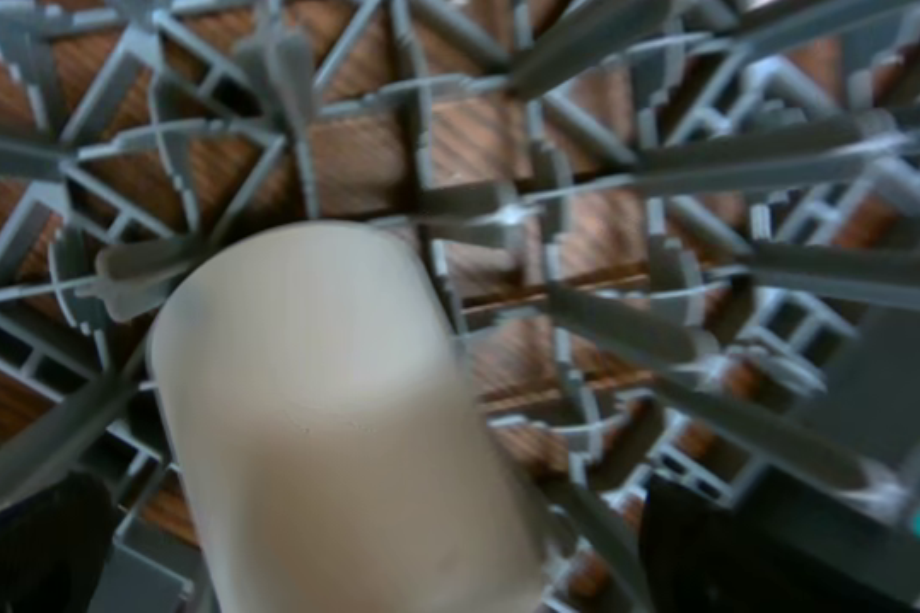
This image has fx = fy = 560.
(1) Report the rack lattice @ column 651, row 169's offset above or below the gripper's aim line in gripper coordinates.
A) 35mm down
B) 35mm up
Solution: B)
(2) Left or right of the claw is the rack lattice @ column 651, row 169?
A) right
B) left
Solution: A)
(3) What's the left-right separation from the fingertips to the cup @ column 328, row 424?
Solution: 8mm left
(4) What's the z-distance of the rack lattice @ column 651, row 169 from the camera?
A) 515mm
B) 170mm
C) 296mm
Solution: B)
